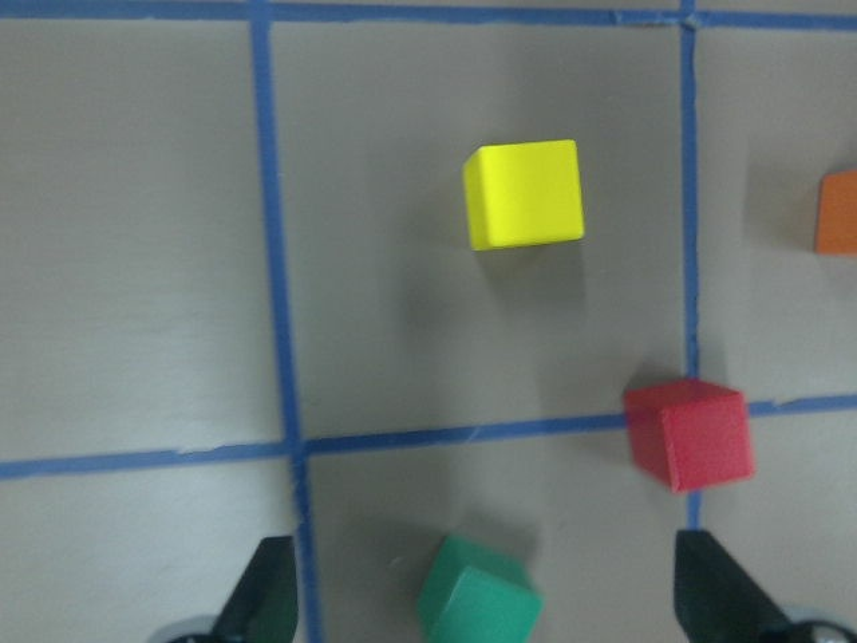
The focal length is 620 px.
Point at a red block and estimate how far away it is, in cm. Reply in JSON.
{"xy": [688, 427], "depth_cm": 35.9}
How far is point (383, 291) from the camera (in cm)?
39.7
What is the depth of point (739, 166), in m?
0.405
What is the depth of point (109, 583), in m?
0.403
